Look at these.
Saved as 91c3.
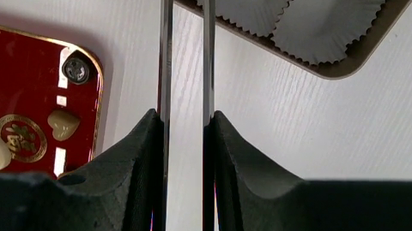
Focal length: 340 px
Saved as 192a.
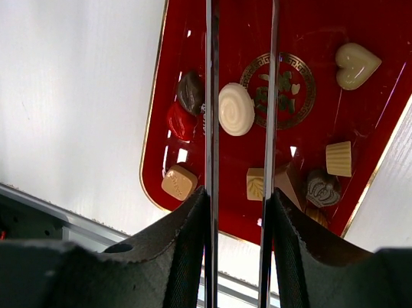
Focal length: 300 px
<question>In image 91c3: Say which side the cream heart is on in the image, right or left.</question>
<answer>left</answer>
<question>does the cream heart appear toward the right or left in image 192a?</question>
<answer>right</answer>
